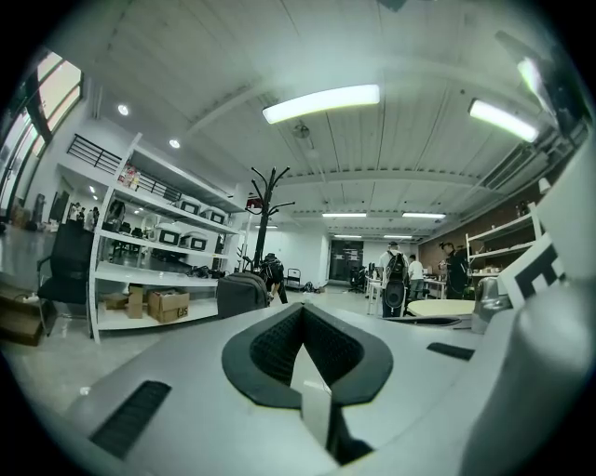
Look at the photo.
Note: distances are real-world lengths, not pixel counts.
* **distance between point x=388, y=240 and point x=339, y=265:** 2.29 m
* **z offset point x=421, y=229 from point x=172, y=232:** 3.35 m
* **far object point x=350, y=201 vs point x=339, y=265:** point x=339, y=265
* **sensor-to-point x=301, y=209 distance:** 4.65 m
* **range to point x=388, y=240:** 5.19 m
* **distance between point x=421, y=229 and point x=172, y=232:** 7.05 m
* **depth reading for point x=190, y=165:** 2.11 m
